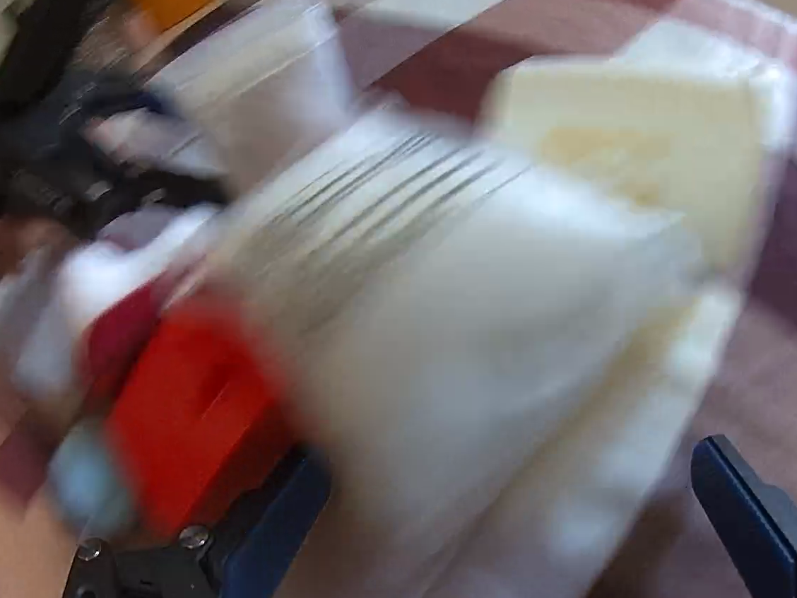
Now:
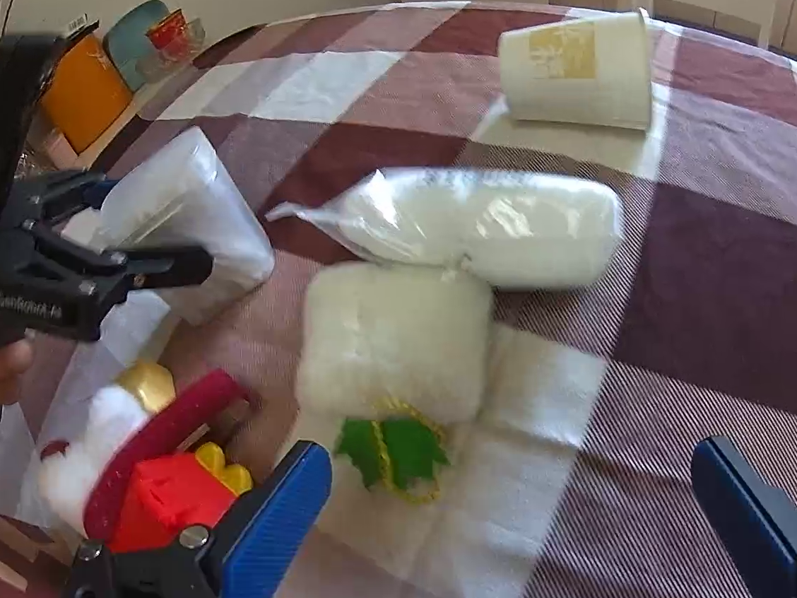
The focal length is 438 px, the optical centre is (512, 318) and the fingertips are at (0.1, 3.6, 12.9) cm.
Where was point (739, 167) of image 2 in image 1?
out of view
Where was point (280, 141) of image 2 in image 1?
[398, 31]
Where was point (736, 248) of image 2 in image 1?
out of view
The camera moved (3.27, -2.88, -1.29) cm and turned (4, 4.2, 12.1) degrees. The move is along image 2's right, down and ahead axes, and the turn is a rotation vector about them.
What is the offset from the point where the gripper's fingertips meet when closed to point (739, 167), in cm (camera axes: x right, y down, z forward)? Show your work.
Match in image 1: out of view, so can't triangulate
Depth by eye ≈ 21.6 cm
Right of the camera ≈ 13.0 cm
Down from the camera ≈ -8.7 cm
Offset = (right, down, depth) − fingertips = (13.0, -8.7, 21.6) − (0.1, 3.6, 12.9) = (12.9, -12.3, 8.7) cm
Between the fingers? no
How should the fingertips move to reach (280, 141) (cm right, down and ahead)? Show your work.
Match in image 1: (398, 31)
Lens distortion: too large to triangulate
Depth by eye ≈ 26.0 cm
Right of the camera ≈ -16.4 cm
Down from the camera ≈ -12.6 cm
Offset = (right, down, depth) − fingertips = (-16.4, -12.6, 26.0) − (0.1, 3.6, 12.9) = (-16.5, -16.2, 13.1) cm
Between the fingers? no
